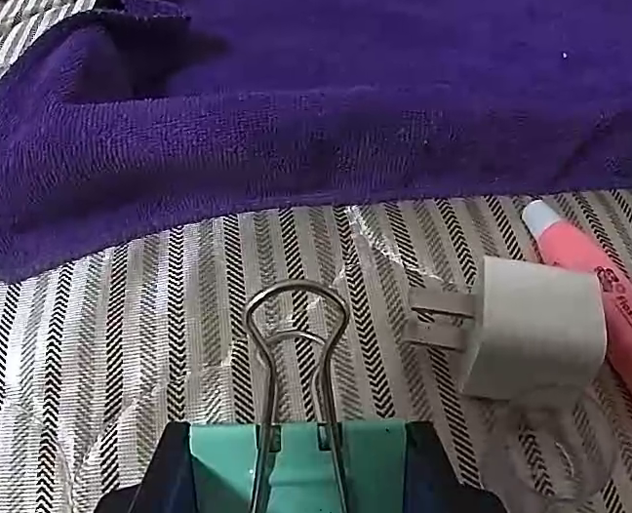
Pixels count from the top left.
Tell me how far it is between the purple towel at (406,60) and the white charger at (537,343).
14.3 centimetres
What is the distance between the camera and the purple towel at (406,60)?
22.3 centimetres
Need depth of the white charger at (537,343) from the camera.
11.6 centimetres
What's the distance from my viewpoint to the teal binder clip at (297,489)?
10.6 centimetres
